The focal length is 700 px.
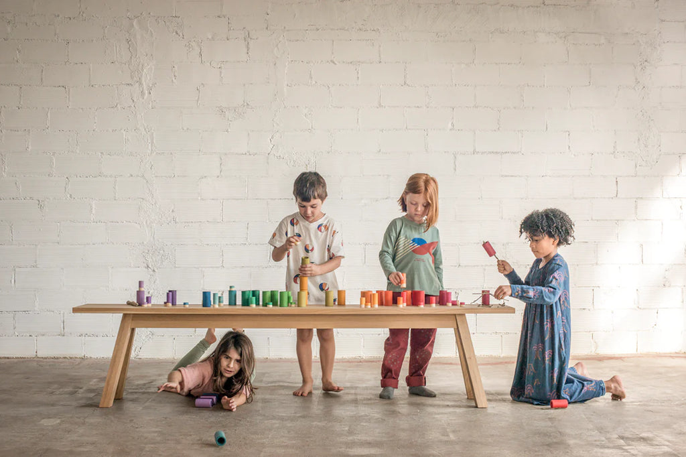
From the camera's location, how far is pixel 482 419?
3471 mm

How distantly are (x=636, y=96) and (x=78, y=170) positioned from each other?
172 inches

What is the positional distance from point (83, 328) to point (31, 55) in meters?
2.11

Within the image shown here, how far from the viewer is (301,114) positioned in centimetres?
539

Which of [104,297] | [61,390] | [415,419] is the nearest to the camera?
[415,419]

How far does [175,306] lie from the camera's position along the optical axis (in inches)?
146

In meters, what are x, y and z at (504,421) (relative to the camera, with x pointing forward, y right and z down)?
(3.43, 0.79, 0.94)

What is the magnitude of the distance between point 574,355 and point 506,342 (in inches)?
21.2

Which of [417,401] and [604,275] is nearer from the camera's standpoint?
[417,401]

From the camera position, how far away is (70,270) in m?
5.30

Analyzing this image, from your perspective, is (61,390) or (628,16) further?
(628,16)

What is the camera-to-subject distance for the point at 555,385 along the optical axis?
147 inches

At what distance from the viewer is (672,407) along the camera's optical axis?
378 cm

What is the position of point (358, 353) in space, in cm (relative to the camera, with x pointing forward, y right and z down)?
(539, 12, 96)

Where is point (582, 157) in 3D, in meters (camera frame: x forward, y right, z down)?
(5.52, 1.88, -0.55)

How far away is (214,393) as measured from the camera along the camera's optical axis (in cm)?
384

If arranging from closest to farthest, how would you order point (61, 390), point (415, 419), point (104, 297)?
point (415, 419) → point (61, 390) → point (104, 297)

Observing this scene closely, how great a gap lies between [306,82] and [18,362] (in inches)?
116

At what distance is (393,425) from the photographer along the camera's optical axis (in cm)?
333

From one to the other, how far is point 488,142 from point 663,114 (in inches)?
56.4

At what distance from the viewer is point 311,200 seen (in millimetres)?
3980

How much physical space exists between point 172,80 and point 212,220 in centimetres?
112
